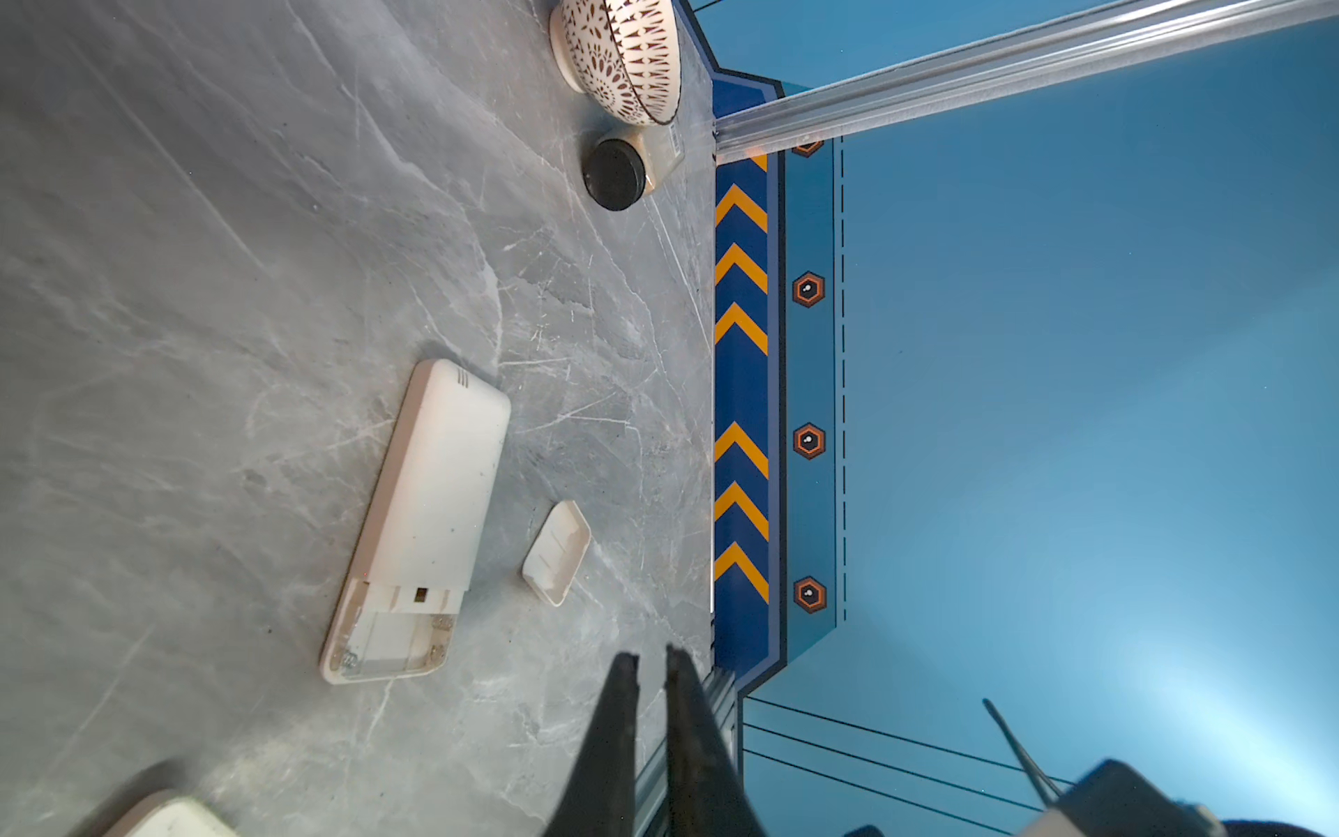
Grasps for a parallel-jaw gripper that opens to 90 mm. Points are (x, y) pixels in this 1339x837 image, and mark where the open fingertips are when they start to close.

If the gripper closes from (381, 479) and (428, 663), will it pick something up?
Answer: No

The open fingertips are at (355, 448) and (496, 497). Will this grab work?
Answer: Yes

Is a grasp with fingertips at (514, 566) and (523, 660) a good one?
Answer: No

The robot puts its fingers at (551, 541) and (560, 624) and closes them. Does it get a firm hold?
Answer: Yes

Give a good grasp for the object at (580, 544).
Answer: [[532, 616], [572, 490]]

